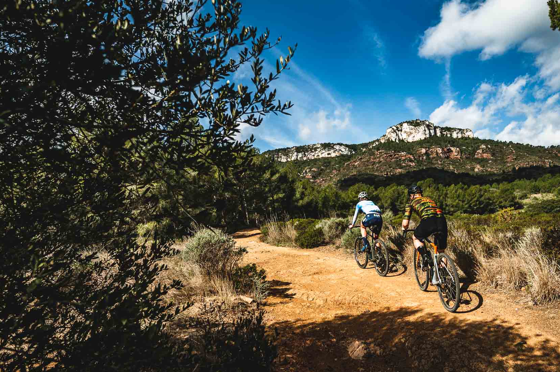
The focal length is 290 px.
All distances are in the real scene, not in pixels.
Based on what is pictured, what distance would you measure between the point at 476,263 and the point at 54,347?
7376 mm

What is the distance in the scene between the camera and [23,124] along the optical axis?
165cm

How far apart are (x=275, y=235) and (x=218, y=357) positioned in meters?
10.8

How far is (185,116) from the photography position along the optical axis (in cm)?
193

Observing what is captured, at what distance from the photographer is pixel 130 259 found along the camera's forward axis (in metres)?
2.55

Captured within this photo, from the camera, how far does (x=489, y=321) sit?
4.32 m

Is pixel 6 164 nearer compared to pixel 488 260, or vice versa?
pixel 6 164

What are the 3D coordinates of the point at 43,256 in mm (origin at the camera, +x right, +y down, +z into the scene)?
(-1507, 451, 2080)

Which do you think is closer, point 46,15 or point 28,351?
point 46,15

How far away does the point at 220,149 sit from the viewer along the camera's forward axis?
6.77 ft

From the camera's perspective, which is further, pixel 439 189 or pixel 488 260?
pixel 439 189

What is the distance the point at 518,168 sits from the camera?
6933 cm

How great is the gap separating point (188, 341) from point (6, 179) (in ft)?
7.52

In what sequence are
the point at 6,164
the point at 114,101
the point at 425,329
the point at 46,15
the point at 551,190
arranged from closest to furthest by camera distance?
the point at 46,15, the point at 114,101, the point at 6,164, the point at 425,329, the point at 551,190

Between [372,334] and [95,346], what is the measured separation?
4022 mm

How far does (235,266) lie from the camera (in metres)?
7.24

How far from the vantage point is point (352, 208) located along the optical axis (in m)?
28.9

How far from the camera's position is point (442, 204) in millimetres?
33119

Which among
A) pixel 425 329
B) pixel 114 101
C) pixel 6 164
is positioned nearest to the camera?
pixel 114 101

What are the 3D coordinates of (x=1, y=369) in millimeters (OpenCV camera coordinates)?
(-1542, 1030, 1855)

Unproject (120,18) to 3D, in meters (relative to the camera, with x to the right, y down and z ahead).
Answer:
(-0.92, -1.00, 1.81)

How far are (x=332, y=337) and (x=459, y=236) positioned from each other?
5.17 m

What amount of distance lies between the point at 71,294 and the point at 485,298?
20.7 ft
